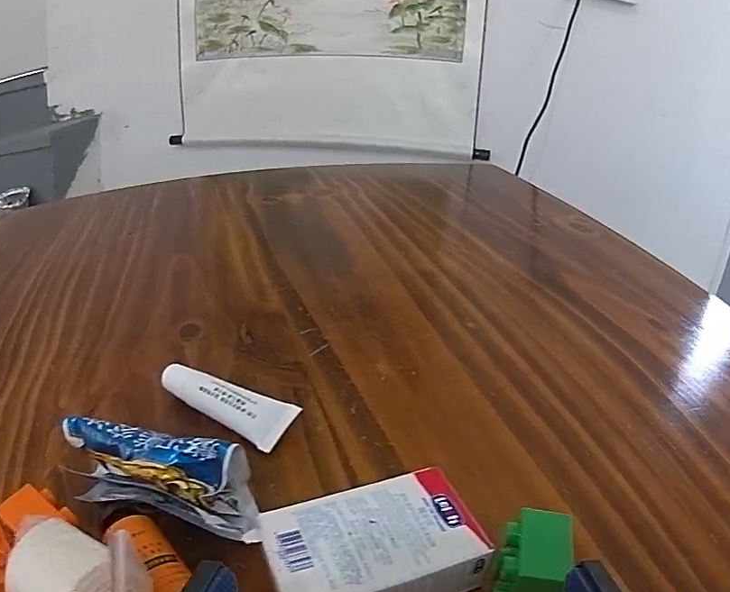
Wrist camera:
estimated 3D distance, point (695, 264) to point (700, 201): 16.5 cm
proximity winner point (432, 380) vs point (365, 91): Point (432, 380)
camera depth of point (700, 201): 115.4 cm
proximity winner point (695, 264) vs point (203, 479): Point (203, 479)
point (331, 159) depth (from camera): 132.5 cm
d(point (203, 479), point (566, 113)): 119.5 cm
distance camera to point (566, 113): 115.7 cm
